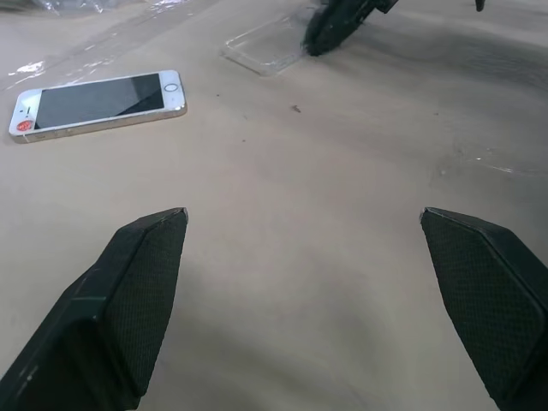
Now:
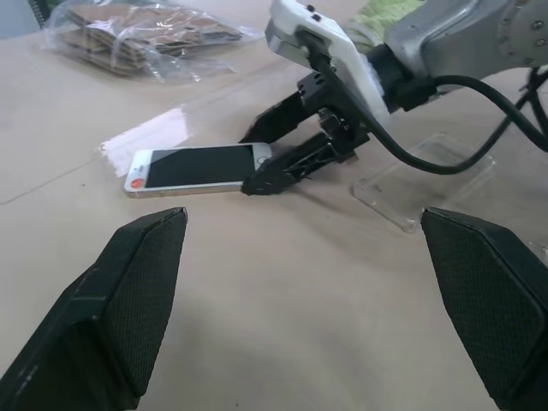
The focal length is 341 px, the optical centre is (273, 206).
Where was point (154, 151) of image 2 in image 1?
[44, 91]
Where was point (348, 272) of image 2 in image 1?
[264, 195]
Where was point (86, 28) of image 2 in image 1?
out of view
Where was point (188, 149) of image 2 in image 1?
[89, 84]
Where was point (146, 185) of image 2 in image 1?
[36, 126]
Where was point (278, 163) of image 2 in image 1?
moved
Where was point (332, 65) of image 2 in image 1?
out of view
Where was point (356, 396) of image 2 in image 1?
[268, 315]
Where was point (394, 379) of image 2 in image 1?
[308, 294]
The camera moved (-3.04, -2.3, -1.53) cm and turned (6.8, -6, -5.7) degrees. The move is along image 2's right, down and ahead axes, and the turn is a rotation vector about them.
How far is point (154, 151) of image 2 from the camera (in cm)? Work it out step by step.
Match in image 1: (44, 91)
Lens distortion: small
Corrected for the turn = (44, 91) rotated by (-6.8, 6, 5.7) degrees = (108, 122)
Disparity in x = 108 - 154 = -46 px
Pixels from centre = 108 - 273 = -165 px
Depth = (focal length * move right - pixels from centre * move ahead) / disparity = (341 * (-3.04) - (-165) * (-1.53)) / (-46) = (-1036.64 - 252.45) / (-46) = -1289.09 / (-46) = 28.0 cm
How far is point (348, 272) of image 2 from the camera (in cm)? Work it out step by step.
Match in image 1: (264, 195)
Lens distortion: small
Corrected for the turn = (264, 195) rotated by (-6.8, 6, 5.7) degrees = (299, 236)
Disparity in x = 299 - 348 = -49 px
Pixels from centre = 299 - 273 = 26 px
Depth = (focal length * move right - pixels from centre * move ahead) / disparity = (341 * (-3.04) - 26 * (-1.53)) / (-49) = (-1036.64 - (-39.78)) / (-49) = -996.86 / (-49) = 20.3 cm
